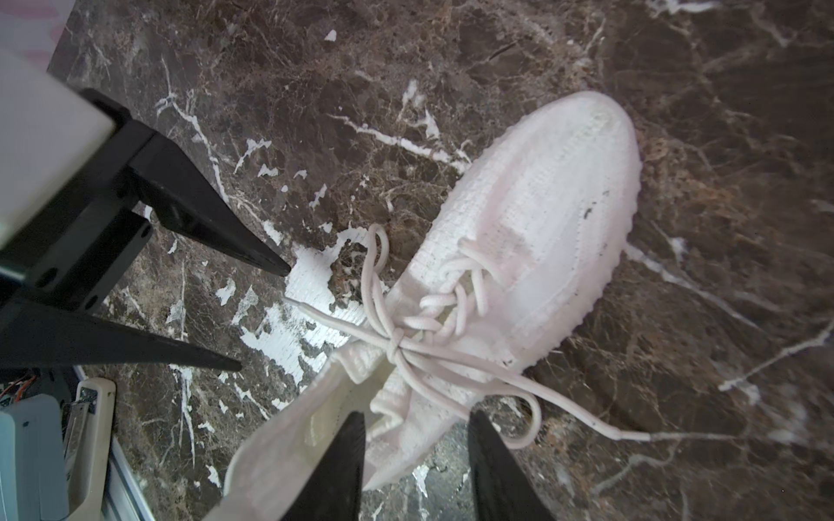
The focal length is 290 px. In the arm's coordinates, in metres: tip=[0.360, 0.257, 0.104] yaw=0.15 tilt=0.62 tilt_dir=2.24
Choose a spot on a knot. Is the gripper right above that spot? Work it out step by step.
Knot: pixel (398, 333)
Spot straight below the gripper: (439, 391)
Error right in the picture: about -0.018 m
Error up in the picture: about 0.023 m
Picture right, in the arm's axes = (cos(yaw), sin(yaw)) = (cos(0.15), sin(0.15)) = (0.989, 0.149)
Picture up, in the arm's axes = (-sin(yaw), cos(yaw)) = (-0.149, 0.989)
Move = error right * picture right + error up * picture up = -0.018 * (0.989, 0.149) + 0.023 * (-0.149, 0.989) = (-0.021, 0.020) m
New position = tip + move = (0.360, 0.257) + (-0.021, 0.020) = (0.339, 0.277) m
Length of the move = sqrt((-0.021)^2 + 0.020^2) = 0.029 m
Lined up (within 0.02 m)? 0.029 >= 0.02, so no
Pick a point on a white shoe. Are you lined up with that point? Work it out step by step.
White shoe: pixel (505, 277)
Spot straight below the gripper: (439, 391)
Error right in the picture: about 0.027 m
Error up in the picture: about 0.046 m
Picture right, in the arm's axes = (cos(yaw), sin(yaw)) = (cos(0.15), sin(0.15)) = (0.989, 0.149)
Picture up, in the arm's axes = (-sin(yaw), cos(yaw)) = (-0.149, 0.989)
Move = error right * picture right + error up * picture up = 0.027 * (0.989, 0.149) + 0.046 * (-0.149, 0.989) = (0.020, 0.050) m
New position = tip + move = (0.360, 0.257) + (0.020, 0.050) = (0.380, 0.307) m
Length of the move = sqrt(0.020^2 + 0.050^2) = 0.054 m
Lined up (within 0.02 m)? 0.054 >= 0.02, so no
